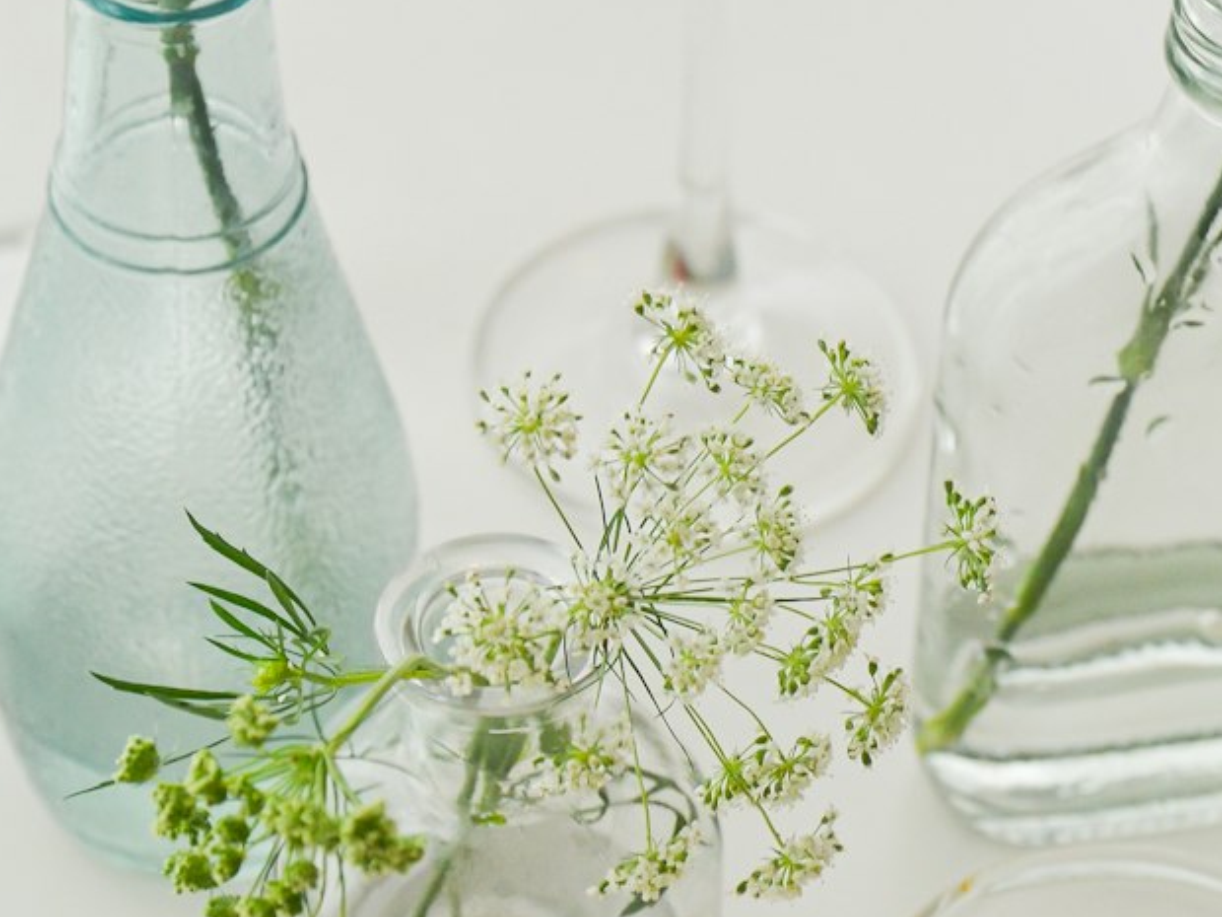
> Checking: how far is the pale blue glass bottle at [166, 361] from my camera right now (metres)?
That's 0.653 metres.
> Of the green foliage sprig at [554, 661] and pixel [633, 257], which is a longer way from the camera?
Pixel [633, 257].
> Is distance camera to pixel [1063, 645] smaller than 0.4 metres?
no
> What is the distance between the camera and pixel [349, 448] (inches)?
Depth: 26.3 inches.
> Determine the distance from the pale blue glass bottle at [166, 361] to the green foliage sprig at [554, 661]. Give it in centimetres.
I get 8.8 centimetres.
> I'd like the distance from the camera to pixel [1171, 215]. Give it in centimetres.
I'd estimate 65.7 centimetres.
